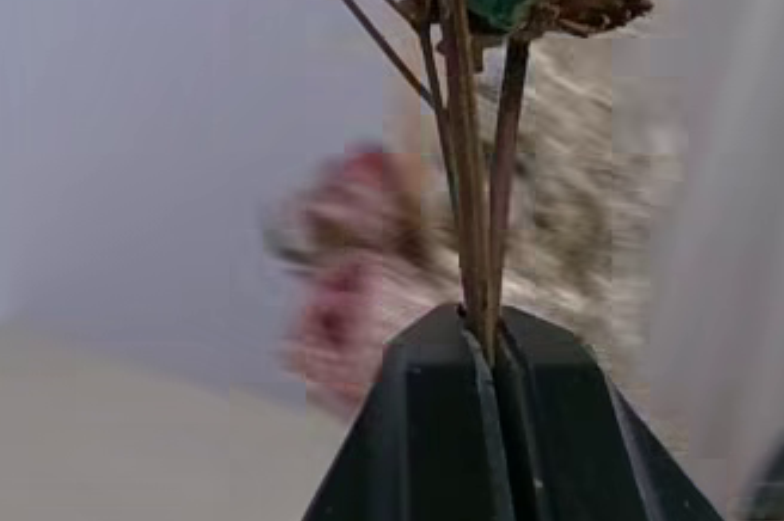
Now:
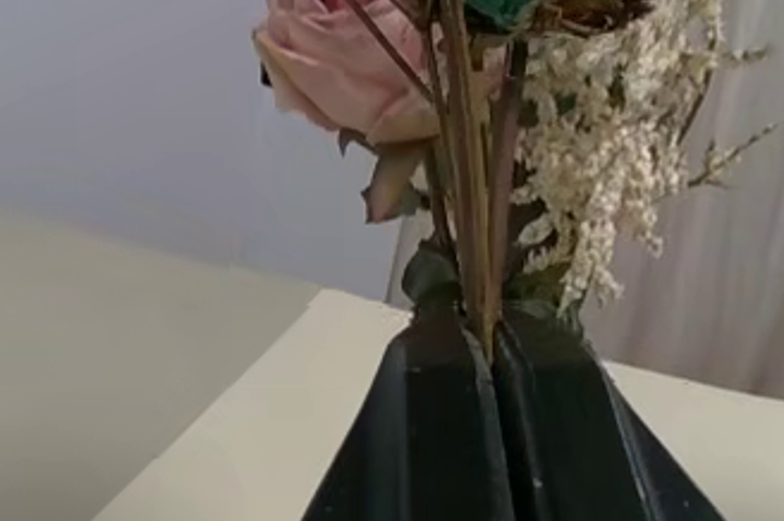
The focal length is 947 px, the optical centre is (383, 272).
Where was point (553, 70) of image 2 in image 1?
hidden
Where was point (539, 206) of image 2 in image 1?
hidden
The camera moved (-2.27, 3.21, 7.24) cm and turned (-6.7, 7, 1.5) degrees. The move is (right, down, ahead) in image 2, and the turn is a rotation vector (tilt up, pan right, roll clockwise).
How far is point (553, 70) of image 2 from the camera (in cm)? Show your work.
Match in image 1: hidden, so can't triangulate
Depth by eye ≈ 14.4 cm
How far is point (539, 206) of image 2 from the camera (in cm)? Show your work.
Match in image 1: hidden, so can't triangulate
Depth by eye ≈ 15.0 cm
